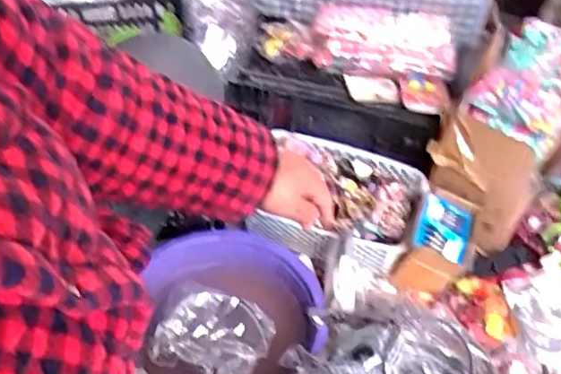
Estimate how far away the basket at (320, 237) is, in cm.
101.6
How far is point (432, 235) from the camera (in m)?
0.910
